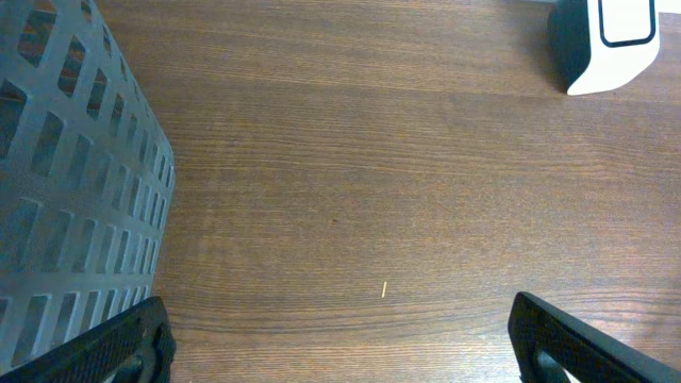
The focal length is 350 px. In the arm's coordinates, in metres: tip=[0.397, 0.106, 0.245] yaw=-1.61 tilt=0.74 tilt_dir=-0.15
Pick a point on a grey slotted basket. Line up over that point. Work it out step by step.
Grey slotted basket: at (88, 160)
Spot straight below the gripper: (315, 297)
Gap right in the picture ≈ -0.131 m
Gap up in the picture ≈ 0.074 m
Picture right, in the arm's axes = (cos(yaw), sin(yaw)) = (cos(-1.61), sin(-1.61)) = (-0.039, -0.999)
Picture up, in the arm's axes = (-sin(yaw), cos(yaw)) = (0.999, -0.039)
Move = gap right × picture right + gap up × picture up = -0.131 × (-0.039, -0.999) + 0.074 × (0.999, -0.039) = (0.079, 0.128) m
New position = tip + move = (0.397, 0.106) + (0.079, 0.128) = (0.476, 0.234) m
Length of the move = √(0.079² + 0.128²) = 0.150 m
Lined up before moving (within 0.02 m)? 0.150 ≥ 0.02, so no
